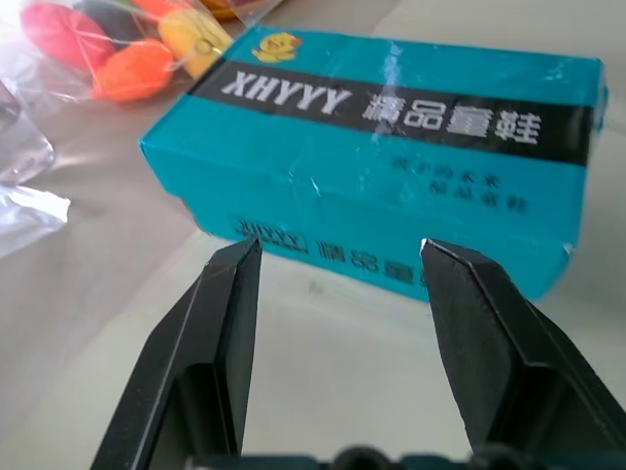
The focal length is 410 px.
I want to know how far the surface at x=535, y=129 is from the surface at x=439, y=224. 6.5 centimeters.
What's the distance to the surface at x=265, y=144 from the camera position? 19.7 centimeters.
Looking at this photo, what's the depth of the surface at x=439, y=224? 15.9 centimeters.
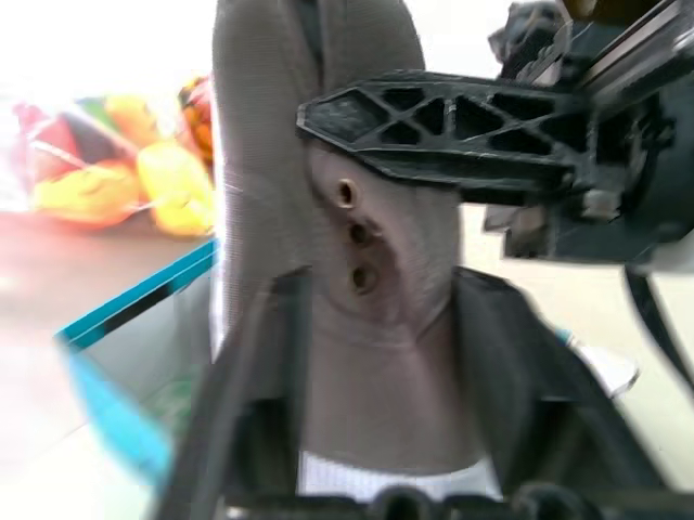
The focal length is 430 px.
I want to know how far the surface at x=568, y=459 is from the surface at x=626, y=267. 6.4 centimeters.
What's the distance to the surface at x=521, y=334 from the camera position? 7.5 centimeters.
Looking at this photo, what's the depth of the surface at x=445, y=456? 10.0 centimeters.
